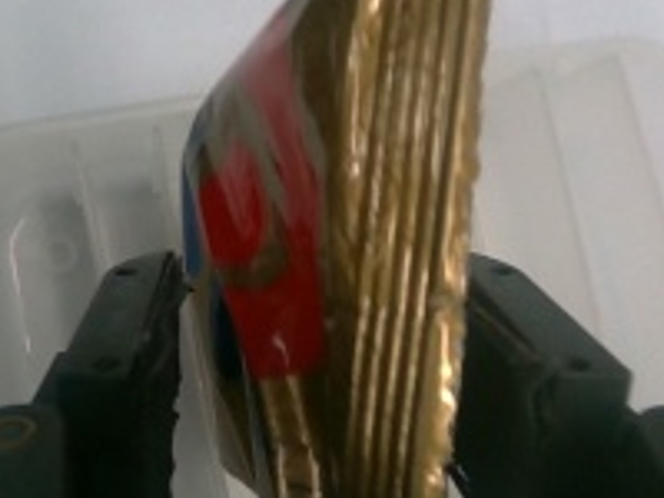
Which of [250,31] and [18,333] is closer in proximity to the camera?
[18,333]

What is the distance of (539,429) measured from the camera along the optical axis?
0.249ft

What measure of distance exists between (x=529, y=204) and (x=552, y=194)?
0.033 ft

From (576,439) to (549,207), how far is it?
0.212 metres

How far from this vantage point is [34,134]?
0.233 metres

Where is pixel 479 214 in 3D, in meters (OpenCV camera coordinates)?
(0.053, -0.013, 0.271)

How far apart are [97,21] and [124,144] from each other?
0.146ft

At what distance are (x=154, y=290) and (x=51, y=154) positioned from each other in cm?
15.8

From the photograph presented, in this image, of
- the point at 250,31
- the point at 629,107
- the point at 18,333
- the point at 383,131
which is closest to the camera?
the point at 383,131

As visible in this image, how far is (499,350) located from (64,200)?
186 mm

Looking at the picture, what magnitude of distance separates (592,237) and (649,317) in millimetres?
36

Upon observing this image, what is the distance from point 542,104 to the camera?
28.3cm

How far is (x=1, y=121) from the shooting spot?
23.1 cm

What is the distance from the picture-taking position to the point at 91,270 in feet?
0.762

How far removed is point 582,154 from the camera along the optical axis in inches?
11.15

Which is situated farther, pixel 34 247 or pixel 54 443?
pixel 34 247

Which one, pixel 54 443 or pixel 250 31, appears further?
pixel 250 31

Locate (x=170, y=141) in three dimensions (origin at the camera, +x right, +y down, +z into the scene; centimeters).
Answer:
(-5.5, -3.7, 24.4)

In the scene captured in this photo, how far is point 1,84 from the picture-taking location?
0.232 metres

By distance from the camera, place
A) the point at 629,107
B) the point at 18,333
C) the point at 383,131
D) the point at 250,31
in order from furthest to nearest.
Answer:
the point at 629,107, the point at 250,31, the point at 18,333, the point at 383,131

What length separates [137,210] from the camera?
9.39 inches

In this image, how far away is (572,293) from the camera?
277 mm

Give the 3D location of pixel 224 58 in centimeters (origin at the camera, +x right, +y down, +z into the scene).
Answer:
(-3.8, -6.7, 25.3)
